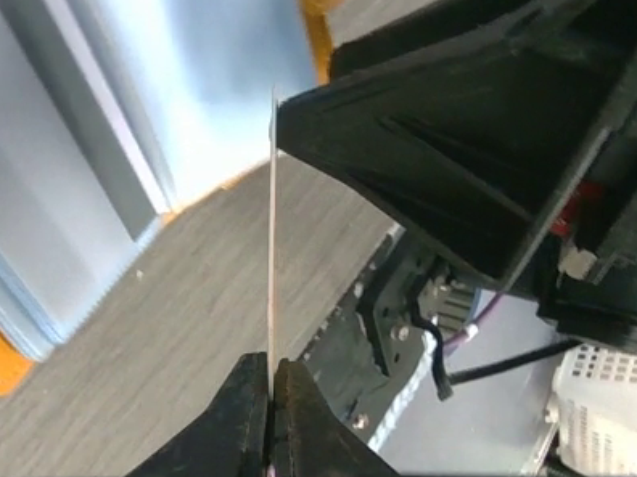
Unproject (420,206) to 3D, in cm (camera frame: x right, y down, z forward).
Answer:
(2.8, -0.9, 19.7)

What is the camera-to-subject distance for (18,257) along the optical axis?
0.177 m

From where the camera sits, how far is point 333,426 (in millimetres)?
100

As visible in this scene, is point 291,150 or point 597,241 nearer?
point 597,241

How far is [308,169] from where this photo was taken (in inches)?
12.00

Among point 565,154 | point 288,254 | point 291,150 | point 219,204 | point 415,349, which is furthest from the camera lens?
point 415,349

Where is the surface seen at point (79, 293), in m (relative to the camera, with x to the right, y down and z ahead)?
(-0.069, 0.016, 0.196)

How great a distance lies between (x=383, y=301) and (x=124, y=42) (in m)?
0.219

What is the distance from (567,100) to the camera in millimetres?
165

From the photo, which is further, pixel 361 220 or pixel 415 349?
pixel 415 349

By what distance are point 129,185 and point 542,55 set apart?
11.8cm

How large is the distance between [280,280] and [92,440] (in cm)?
10.9

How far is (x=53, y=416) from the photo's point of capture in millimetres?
211

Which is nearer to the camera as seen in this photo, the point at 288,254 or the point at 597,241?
the point at 597,241

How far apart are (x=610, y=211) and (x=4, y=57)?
150 mm

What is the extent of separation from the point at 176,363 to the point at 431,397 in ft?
0.896

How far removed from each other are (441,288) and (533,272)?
0.179 ft

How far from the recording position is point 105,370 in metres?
0.226

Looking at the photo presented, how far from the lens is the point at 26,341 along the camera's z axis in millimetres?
185

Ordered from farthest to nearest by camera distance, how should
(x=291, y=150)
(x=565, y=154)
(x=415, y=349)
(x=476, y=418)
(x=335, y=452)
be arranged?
1. (x=476, y=418)
2. (x=415, y=349)
3. (x=291, y=150)
4. (x=565, y=154)
5. (x=335, y=452)

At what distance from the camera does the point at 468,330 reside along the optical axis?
1.642 feet

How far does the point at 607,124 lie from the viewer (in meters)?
0.155

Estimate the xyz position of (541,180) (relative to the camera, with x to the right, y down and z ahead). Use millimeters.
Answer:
(56, -14, 179)
